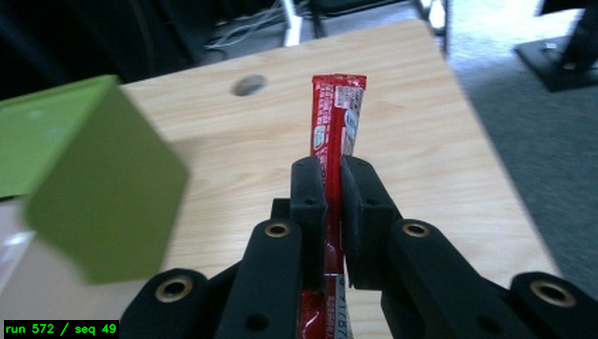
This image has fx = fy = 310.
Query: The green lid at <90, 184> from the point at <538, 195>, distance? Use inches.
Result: About 39.2 in
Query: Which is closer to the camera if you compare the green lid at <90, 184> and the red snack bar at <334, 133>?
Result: The red snack bar
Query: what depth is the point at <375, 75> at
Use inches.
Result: About 14.5 in
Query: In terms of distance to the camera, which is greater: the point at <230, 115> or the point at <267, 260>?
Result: The point at <230, 115>
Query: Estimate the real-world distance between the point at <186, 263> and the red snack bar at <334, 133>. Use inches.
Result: About 8.5 in
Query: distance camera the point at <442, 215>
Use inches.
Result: About 9.3 in
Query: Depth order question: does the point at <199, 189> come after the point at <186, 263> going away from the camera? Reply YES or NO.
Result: YES
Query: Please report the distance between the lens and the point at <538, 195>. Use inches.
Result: About 32.2 in
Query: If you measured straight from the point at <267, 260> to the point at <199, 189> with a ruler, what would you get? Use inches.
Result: About 10.9 in
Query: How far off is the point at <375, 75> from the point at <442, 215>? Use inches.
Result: About 7.9 in
